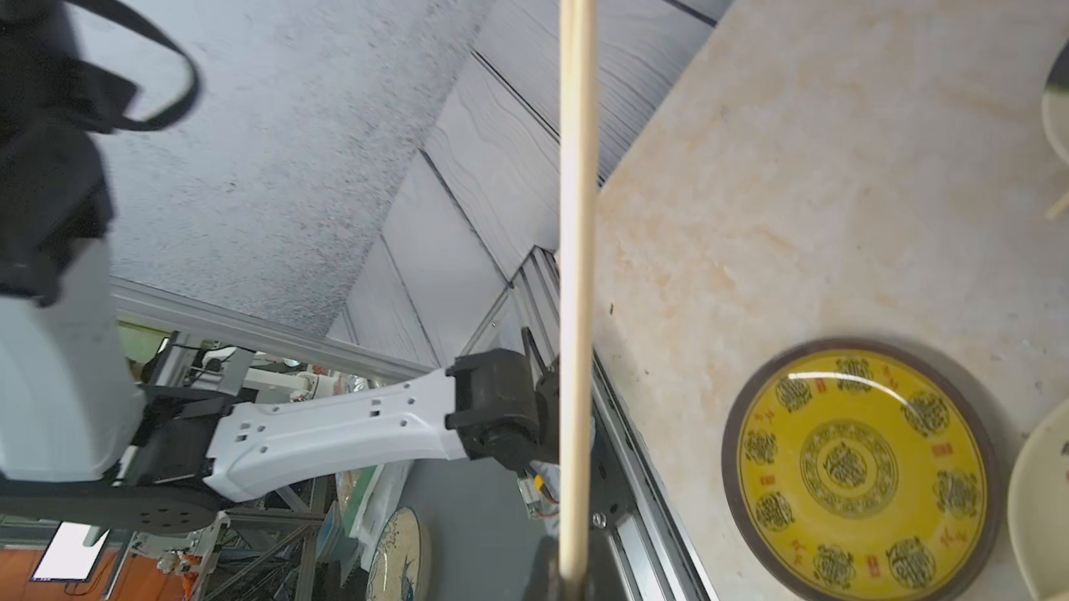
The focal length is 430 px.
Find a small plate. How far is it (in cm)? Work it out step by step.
Pixel: (861, 480)
Opposite edges: (750, 546), (972, 412)
Apparent size = √((972 − 750)² + (546 − 412)²) = 259 px
Actual size ≈ 14.8 cm
Distance from the camera = focal length × actual size / apparent size = 430 × 14.8 / 259 = 24.6 cm
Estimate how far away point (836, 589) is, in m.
0.253
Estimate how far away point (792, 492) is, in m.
0.290
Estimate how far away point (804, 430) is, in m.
0.296
